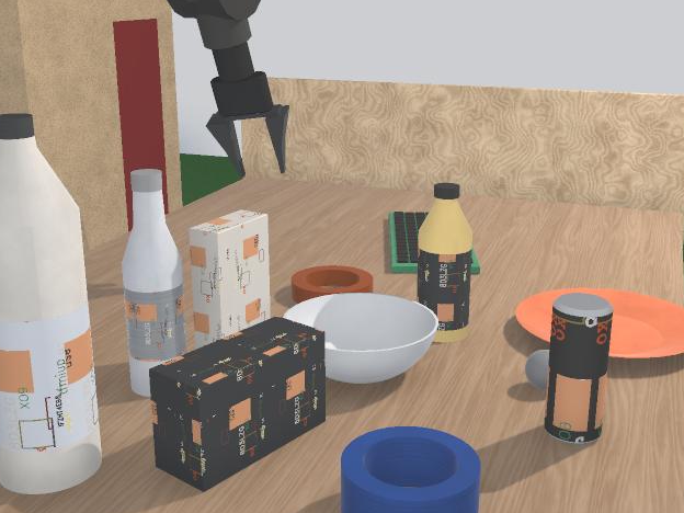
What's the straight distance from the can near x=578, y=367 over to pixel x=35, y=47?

1637 millimetres

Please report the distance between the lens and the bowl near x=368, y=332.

1013 millimetres

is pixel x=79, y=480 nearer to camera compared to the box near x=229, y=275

yes

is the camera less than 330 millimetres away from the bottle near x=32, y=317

no

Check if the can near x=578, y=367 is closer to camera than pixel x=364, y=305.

yes

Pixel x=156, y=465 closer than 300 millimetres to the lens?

no

